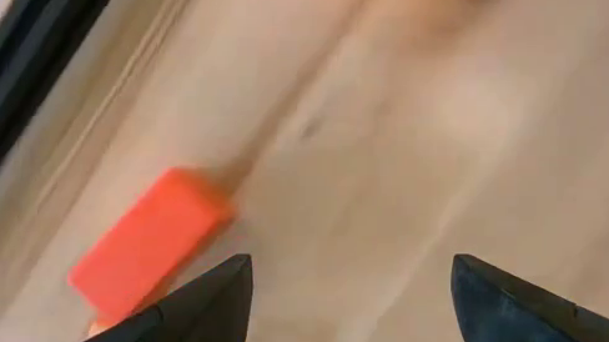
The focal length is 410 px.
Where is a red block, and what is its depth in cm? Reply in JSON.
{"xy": [160, 234], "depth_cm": 15.3}
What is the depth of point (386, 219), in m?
0.184
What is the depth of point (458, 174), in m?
0.182
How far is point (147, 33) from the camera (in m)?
0.181
